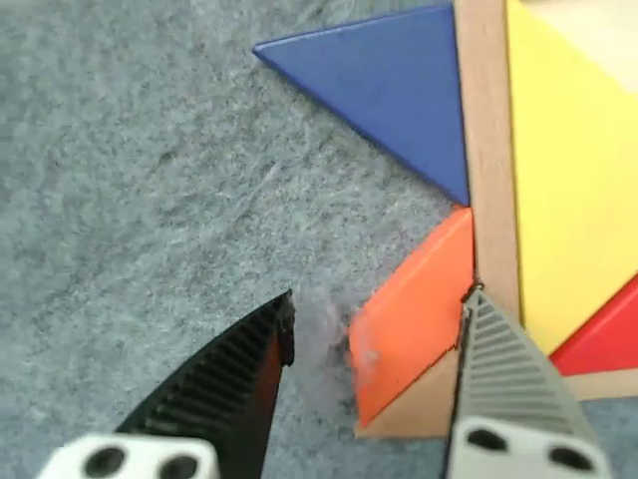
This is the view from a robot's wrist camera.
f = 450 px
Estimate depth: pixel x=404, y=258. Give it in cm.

13.0 cm

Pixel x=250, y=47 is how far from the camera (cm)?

11.5 cm

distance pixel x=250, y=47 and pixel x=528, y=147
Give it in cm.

7.3 cm

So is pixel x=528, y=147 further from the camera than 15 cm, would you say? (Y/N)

N

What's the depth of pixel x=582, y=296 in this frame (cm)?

11.8 cm

